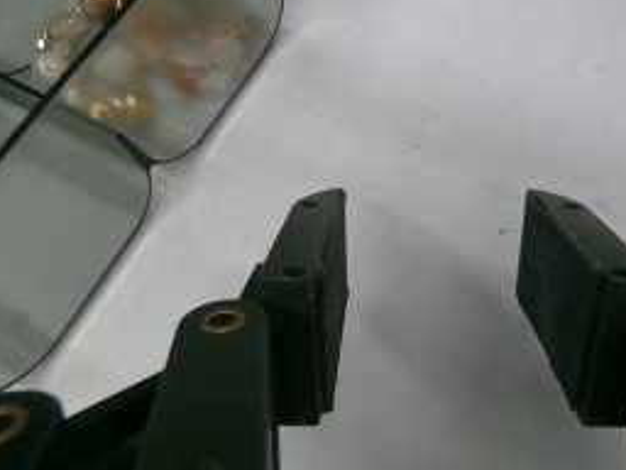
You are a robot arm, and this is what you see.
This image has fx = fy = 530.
- How much farther from the viewer is the surface at [111, 145] than the surface at [297, 387]?
A. 2.6 centimeters
B. 4.3 centimeters
- B.
- Where along the depth axis is the surface at [201, 368], counting from the camera?
A. 10.8 centimeters
B. 18.6 centimeters
C. 6.3 centimeters
- C.
- Give me the depth of the surface at [221, 121].
A. 3.2 centimeters
B. 14.5 centimeters
C. 6.8 centimeters
- B.
- What's the camera depth reading for the surface at [187, 69]?
A. 12.7 centimeters
B. 25.0 centimeters
- A.
- Along the viewing direction, how far away is the surface at [522, 3]?
A. 8.4 centimeters
B. 22.8 centimeters
C. 5.1 centimeters
D. 13.8 centimeters
- D.
- The surface at [257, 255]: less than 7 centimeters from camera?
A. Yes
B. No
- B.
- How far from the surface at [297, 387] is the surface at [221, 121]?
A. 5.1 centimeters
B. 2.9 centimeters
C. 9.0 centimeters
- C.
- I'd like to know the distance between the surface at [522, 3] and the surface at [187, 69].
A. 13.3 centimeters
B. 9.1 centimeters
- B.
